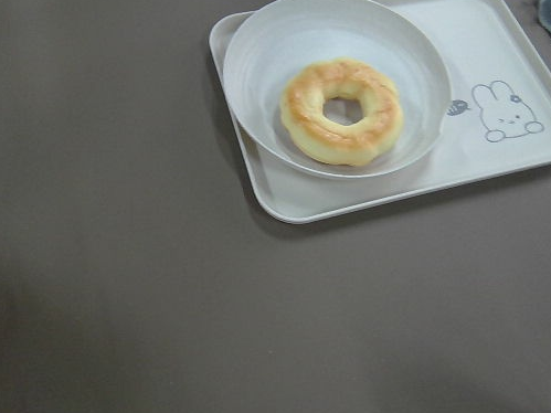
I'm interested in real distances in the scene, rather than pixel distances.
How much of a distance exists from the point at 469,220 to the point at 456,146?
0.232 ft

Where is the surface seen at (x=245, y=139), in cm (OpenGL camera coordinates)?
(-2.5, 5.7, -43.5)

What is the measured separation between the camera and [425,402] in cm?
35.3

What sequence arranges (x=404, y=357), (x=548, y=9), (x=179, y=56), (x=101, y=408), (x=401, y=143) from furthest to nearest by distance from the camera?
1. (x=548, y=9)
2. (x=179, y=56)
3. (x=401, y=143)
4. (x=404, y=357)
5. (x=101, y=408)

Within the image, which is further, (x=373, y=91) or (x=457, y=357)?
(x=373, y=91)

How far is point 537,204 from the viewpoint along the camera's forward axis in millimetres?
428

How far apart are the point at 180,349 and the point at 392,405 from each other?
15.1cm

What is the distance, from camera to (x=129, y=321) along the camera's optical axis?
0.367m

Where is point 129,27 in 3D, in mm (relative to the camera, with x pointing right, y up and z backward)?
(-137, 168, -485)

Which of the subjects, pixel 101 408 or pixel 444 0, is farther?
pixel 444 0

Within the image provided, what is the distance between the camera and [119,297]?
1.226ft

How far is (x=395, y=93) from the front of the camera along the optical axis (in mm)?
432

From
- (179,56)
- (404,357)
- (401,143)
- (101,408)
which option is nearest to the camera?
(101,408)

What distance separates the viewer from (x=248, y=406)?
0.346 m

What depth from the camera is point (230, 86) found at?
0.436 metres

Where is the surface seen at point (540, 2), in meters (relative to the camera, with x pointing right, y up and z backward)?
(0.276, 0.212, -0.522)

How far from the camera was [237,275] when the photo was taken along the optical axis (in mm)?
385

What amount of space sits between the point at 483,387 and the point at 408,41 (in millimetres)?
307

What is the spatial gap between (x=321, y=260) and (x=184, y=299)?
4.18 inches

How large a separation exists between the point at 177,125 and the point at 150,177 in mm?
54

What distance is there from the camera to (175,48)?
0.477 metres

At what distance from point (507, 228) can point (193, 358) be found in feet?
0.880
